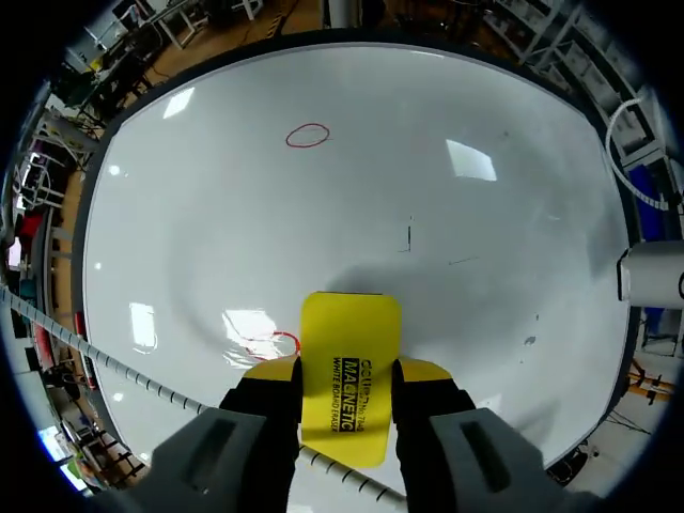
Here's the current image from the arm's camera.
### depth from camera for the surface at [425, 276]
About 14.5 cm.

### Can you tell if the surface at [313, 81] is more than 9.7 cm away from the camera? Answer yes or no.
Yes.

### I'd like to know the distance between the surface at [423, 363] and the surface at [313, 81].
About 24.1 cm.

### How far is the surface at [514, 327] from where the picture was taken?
About 13.9 cm.

